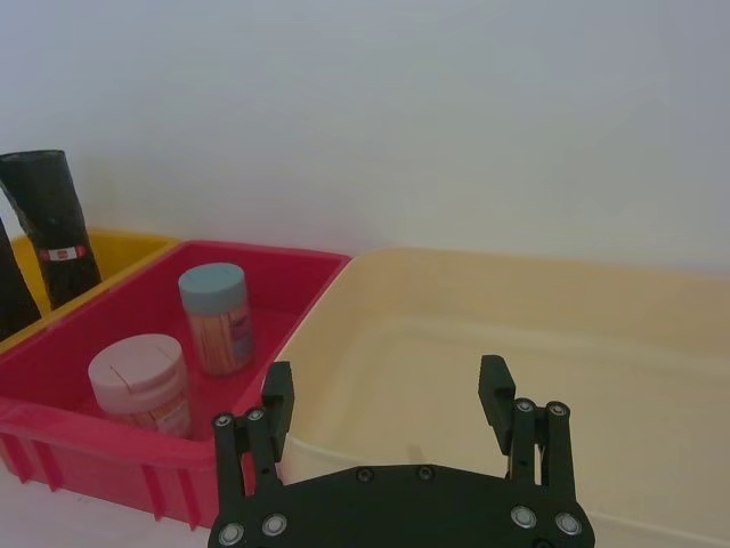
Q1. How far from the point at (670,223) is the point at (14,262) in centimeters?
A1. 51.1

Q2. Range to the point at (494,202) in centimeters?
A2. 38.1

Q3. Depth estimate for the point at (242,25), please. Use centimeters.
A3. 37.2

